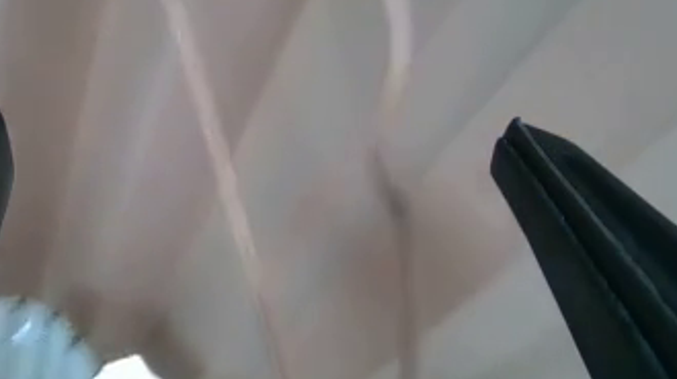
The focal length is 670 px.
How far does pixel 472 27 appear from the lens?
0.566 m

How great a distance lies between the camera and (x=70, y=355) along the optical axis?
2.017 ft

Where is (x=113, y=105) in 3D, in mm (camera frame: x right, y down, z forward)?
(-230, -87, 653)

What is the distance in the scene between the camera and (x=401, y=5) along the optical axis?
1.801ft

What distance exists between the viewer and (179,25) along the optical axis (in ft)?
1.849

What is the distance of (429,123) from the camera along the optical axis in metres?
0.663

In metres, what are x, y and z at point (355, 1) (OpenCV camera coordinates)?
(0.012, -0.153, 0.545)

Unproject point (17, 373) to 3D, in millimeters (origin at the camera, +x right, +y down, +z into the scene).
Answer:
(-347, 203, 675)

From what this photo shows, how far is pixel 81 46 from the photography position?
58.5cm

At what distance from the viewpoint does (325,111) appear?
0.654 meters

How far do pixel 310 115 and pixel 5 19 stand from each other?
0.996 ft

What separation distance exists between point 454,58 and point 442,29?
0.114 ft

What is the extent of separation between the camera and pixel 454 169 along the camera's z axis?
2.351 ft

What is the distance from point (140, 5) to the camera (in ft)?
1.798
